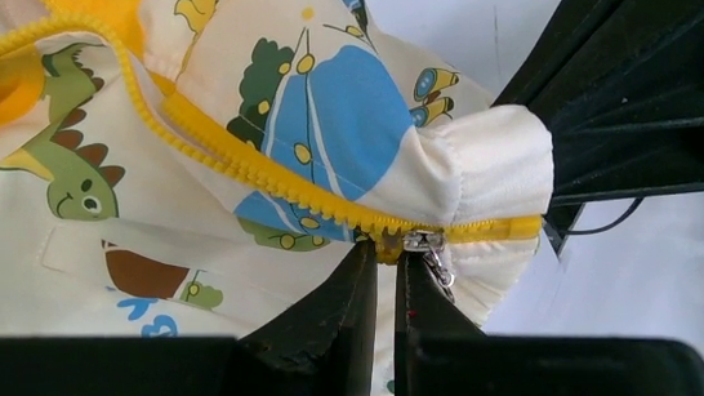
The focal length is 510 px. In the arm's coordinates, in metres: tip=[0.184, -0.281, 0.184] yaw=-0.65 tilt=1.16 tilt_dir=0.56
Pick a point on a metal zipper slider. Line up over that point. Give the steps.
Metal zipper slider: at (420, 241)
Where the gripper would land: (386, 258)
Error right in the image ≈ -0.005 m (as if seen from straight overhead; perspective puts the point's pixel right of the landing spot)
Error up in the image ≈ 0.004 m
Image right, in the arm's axes = (cos(yaw), sin(yaw)) = (cos(-0.65), sin(-0.65)) = (0.796, -0.605)
Image up, in the arm's axes = (-sin(yaw), cos(yaw)) = (0.605, 0.796)
Move = error right × image right + error up × image up = -0.005 × (0.796, -0.605) + 0.004 × (0.605, 0.796) = (-0.002, 0.006) m
New position = tip + move = (0.184, -0.281) + (-0.002, 0.006) = (0.182, -0.275) m
Length of the move = √((-0.002)² + 0.006²) = 0.006 m
Lined up before moving (within 0.02 m)? 0.006 < 0.02, so yes
